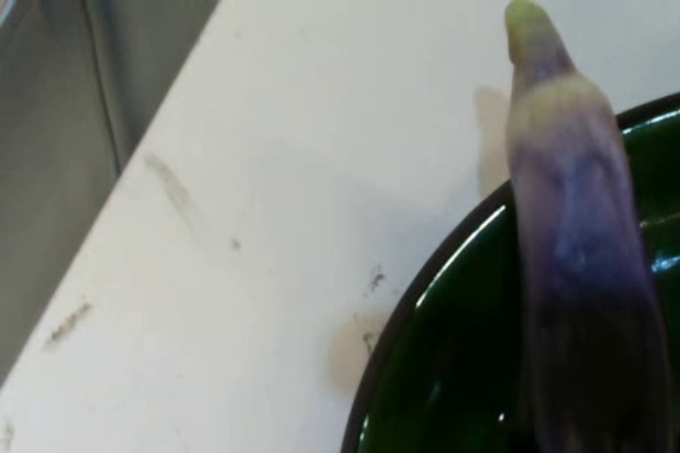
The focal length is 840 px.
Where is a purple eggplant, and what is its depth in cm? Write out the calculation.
Position in the image: (598, 371)
Edges: (524, 310), (657, 299)
Size in pixels = sqrt((657 - 524)**2 + (310 - 299)**2) = 133 px
Actual size ~ 2.6 cm
Distance from the camera = focal length * actual size / size in pixels = 840 * 2.6 / 133 = 16.4 cm
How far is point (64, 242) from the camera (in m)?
0.576
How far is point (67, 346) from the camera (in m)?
0.269
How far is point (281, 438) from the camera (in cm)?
25.2
